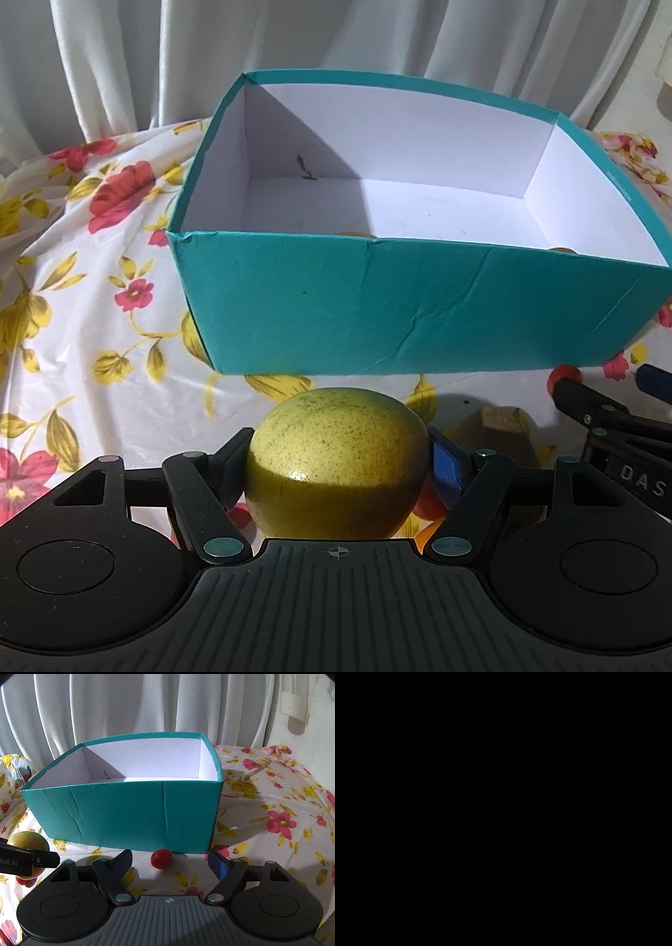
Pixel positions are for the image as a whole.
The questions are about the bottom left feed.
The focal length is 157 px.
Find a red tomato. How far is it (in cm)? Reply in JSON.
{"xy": [161, 858], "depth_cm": 18.0}
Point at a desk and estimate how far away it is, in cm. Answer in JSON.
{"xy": [272, 841], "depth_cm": 20.7}
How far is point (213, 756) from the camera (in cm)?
19.7
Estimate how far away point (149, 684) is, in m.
0.348
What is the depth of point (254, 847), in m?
0.203
